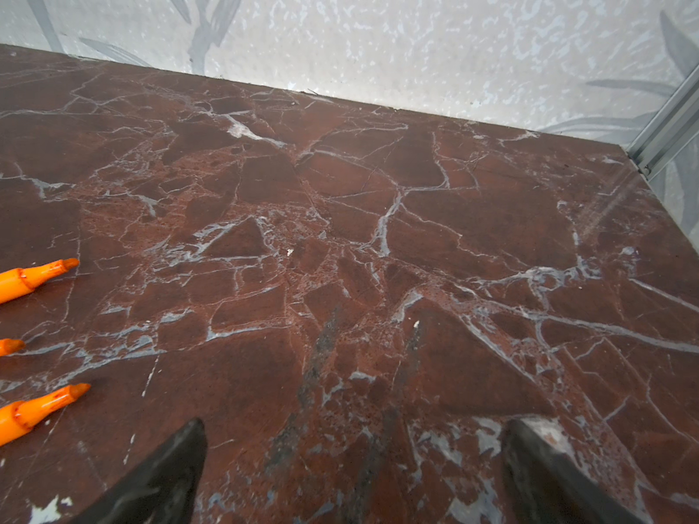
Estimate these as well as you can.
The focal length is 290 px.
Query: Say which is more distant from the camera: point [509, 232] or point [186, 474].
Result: point [509, 232]
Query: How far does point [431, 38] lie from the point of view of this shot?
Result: 13.7 in
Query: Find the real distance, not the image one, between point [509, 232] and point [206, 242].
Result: 9.6 in
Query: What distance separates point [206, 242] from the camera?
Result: 8.6 in
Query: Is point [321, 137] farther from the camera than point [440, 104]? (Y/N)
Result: N
